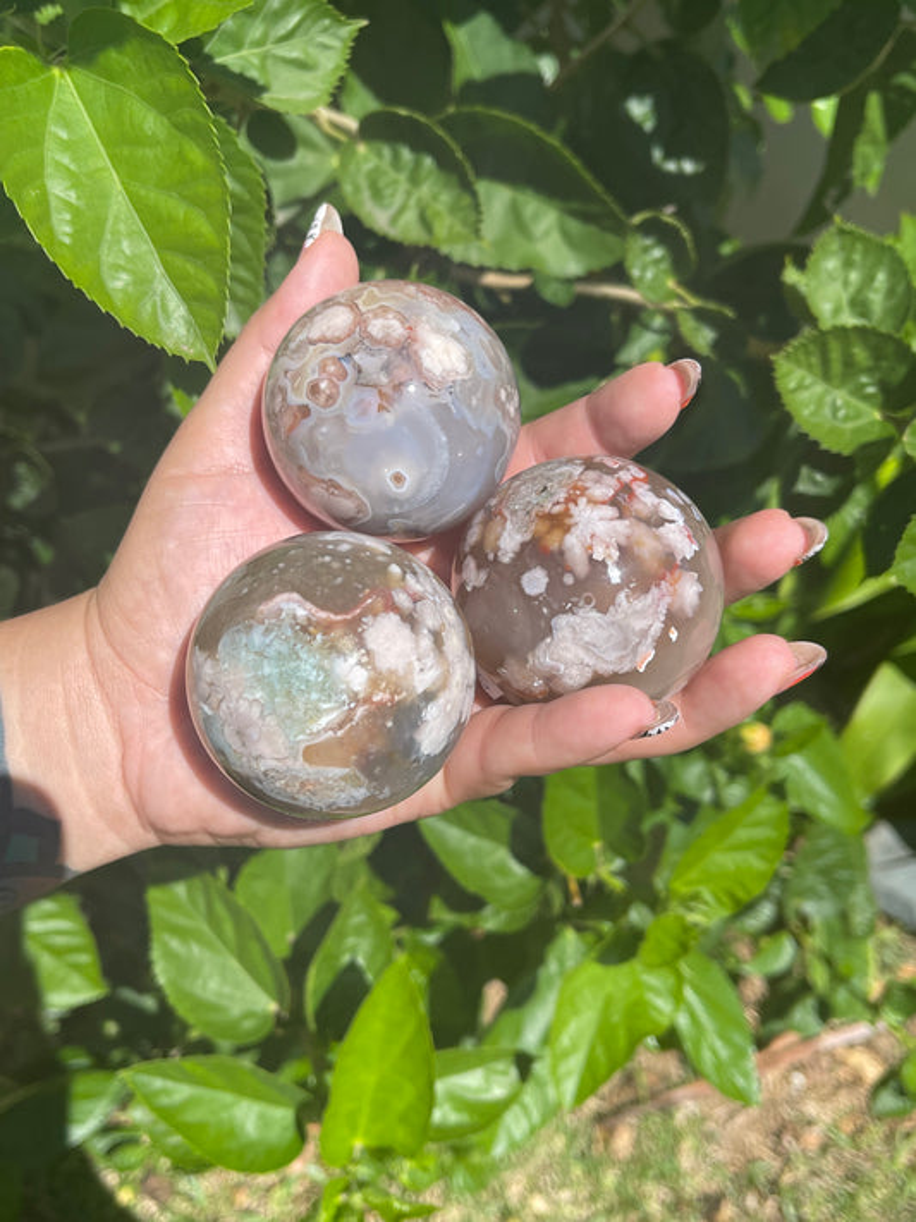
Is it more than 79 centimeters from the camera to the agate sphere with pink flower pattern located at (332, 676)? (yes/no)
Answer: no
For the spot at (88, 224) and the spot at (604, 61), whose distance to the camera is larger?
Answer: The spot at (604, 61) is further.
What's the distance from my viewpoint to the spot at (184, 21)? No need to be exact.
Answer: I'd say 34 centimeters.
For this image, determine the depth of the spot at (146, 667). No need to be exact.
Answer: Somewhere near 44 centimeters.
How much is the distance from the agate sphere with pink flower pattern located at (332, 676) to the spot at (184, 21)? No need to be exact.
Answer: Just about 15 centimeters.
